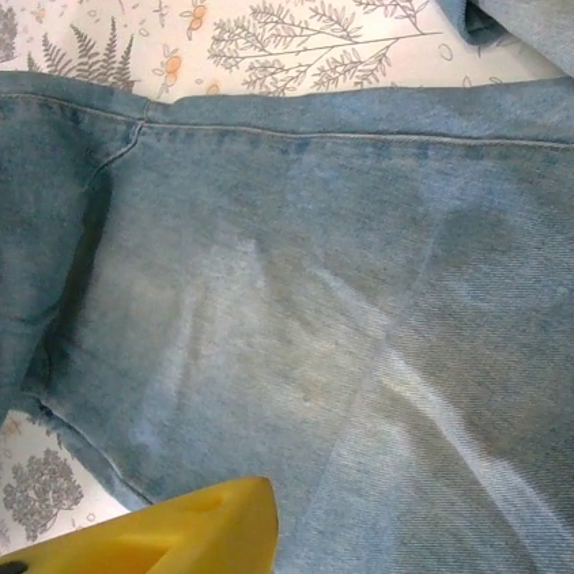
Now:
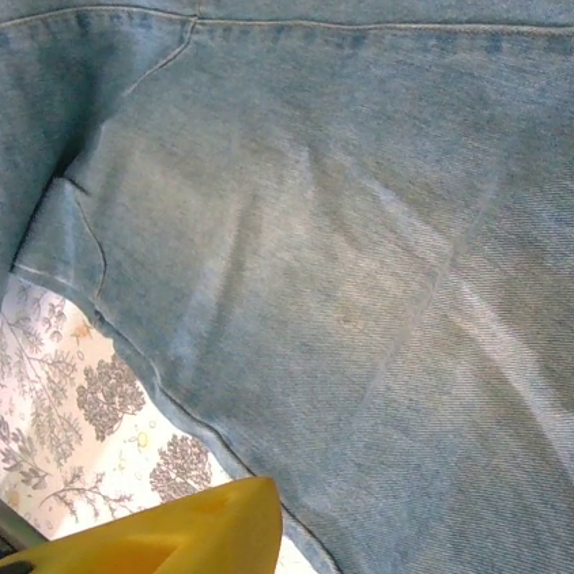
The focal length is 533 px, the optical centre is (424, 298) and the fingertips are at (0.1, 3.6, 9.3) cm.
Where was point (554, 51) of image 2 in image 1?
[469, 157]
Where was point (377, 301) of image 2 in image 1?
[335, 378]
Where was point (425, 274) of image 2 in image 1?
[376, 350]
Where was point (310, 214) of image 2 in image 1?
[262, 302]
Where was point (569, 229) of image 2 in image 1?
[483, 304]
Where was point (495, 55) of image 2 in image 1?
[424, 160]
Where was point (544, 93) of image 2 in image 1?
[464, 191]
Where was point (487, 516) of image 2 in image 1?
[430, 564]
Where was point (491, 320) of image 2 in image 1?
[419, 383]
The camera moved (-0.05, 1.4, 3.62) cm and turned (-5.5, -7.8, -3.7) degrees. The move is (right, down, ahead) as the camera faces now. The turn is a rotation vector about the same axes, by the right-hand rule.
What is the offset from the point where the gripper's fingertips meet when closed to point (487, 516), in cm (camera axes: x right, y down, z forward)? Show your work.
Match in image 1: (430, 564)
Lens distortion: small
With the camera's turn undone = (430, 564) rotated by (5.5, 7.8, 3.7) degrees = (486, 507)
Parallax in y = 507 - 516 = -9 px, too small to triangulate
Depth ≈ 21.1 cm
Right of the camera = (x - centre x) · depth / focal length = (487 - 424) · 21.1 / 533 = 2.5 cm
Down from the camera = (y - centre y) · depth / focal length = (516 - 298) · 21.1 / 533 = 8.6 cm
From the fingertips = (right, down, depth) - fingertips = (2.5, 8.6, 21.1) - (0.1, 3.6, 9.3) = (2.4, 5.0, 11.8) cm
Between the fingers? no
